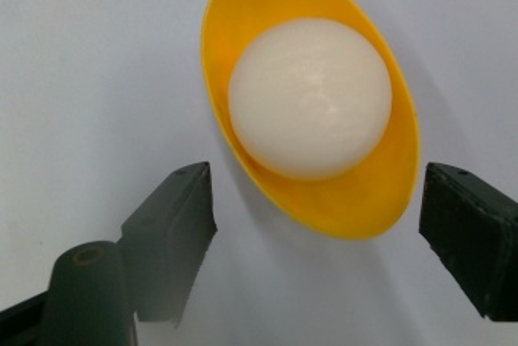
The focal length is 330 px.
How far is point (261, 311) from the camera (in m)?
0.17
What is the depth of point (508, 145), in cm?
17.8
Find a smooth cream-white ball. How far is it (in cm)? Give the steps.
Location: (310, 93)
Opposite edges: (229, 99), (390, 99)
Apparent span = 390 − 229 = 161 px
True span ≈ 6.2 cm
Depth = focal length × true span / apparent span = 330 × 6.2 / 161 = 12.7 cm
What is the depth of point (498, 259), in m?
0.07
